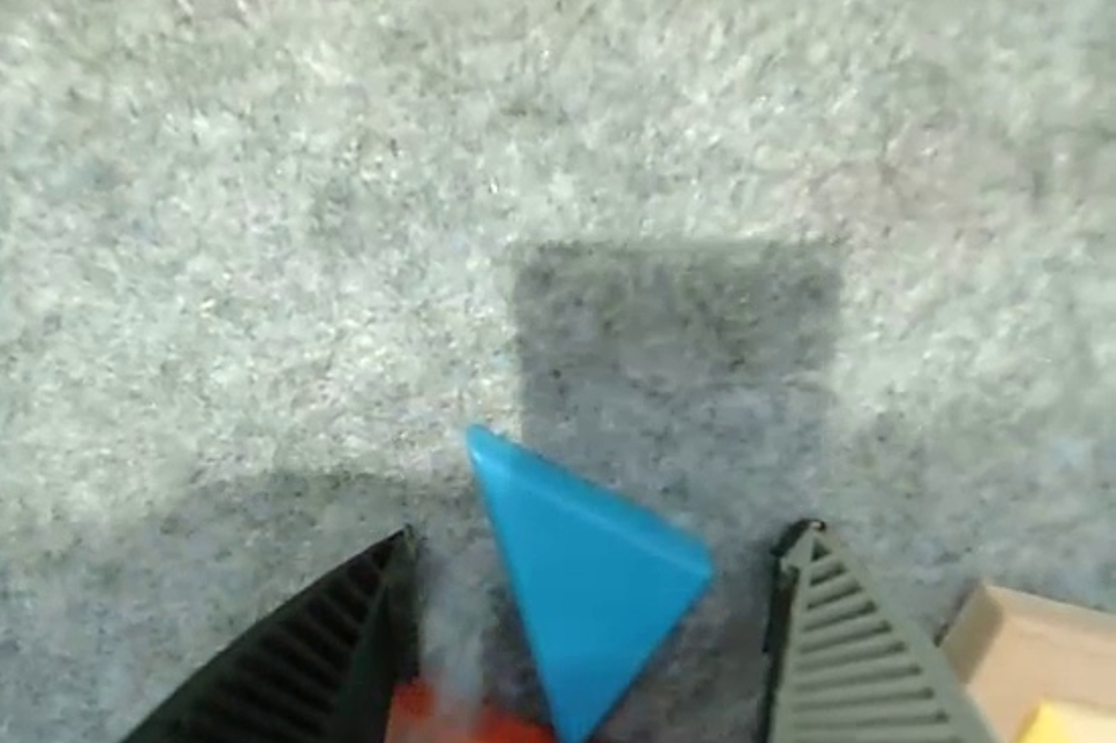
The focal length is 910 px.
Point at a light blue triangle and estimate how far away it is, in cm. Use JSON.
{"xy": [603, 575], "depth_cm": 10.8}
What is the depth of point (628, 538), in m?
0.107
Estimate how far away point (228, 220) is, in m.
0.102
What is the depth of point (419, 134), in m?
0.098
